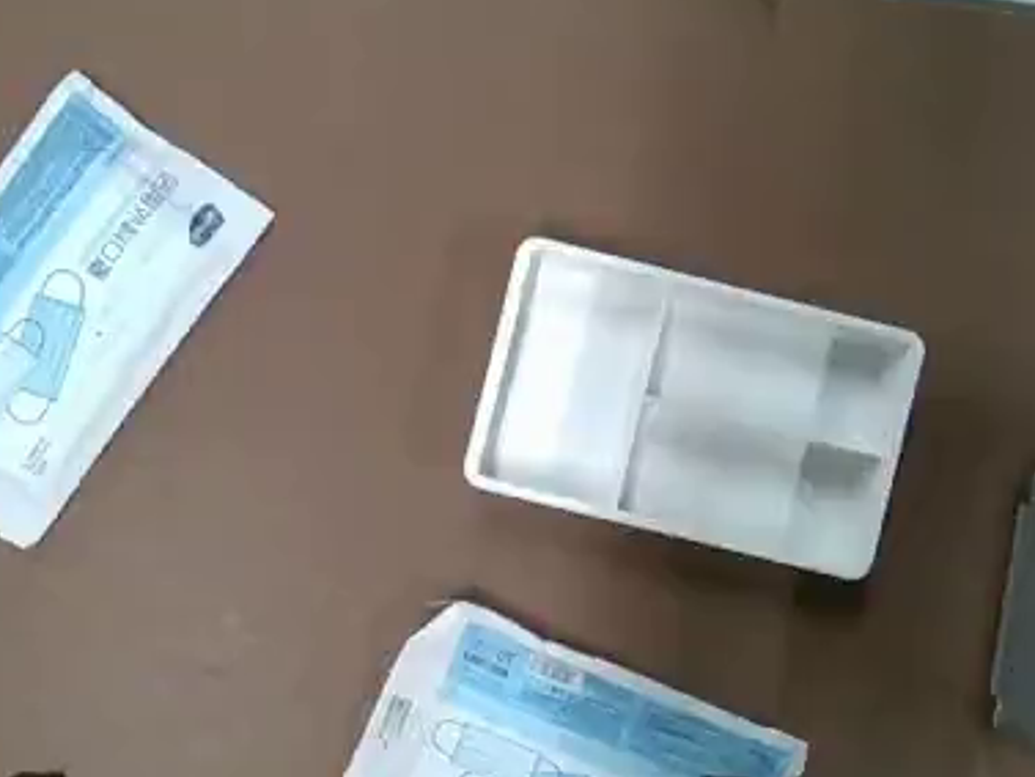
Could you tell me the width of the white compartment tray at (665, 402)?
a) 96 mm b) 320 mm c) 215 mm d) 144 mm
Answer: d
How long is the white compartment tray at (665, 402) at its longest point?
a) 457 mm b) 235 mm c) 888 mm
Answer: b
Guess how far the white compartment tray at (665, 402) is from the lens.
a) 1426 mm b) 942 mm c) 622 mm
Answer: c
